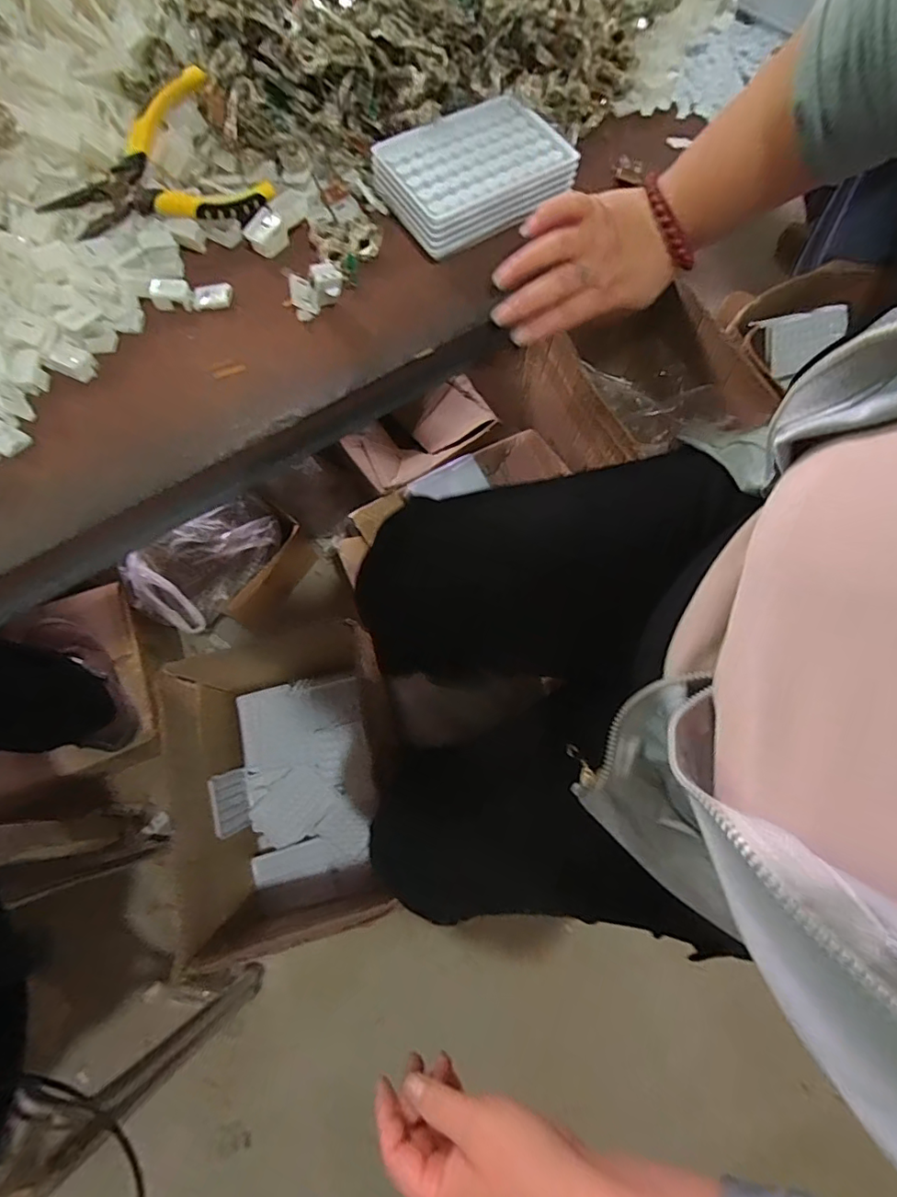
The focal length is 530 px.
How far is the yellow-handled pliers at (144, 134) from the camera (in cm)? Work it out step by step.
Opposite edges: (44, 212), (195, 66)
Physical size parallel to the image plane ≈ 15.7 cm
Size in the image = sqrt((195 - 44)^2 + (212 - 66)^2) = 210 px
Depth = focal length * physical size / size in the image = 530 * 15.7 / 210 = 39.6 cm
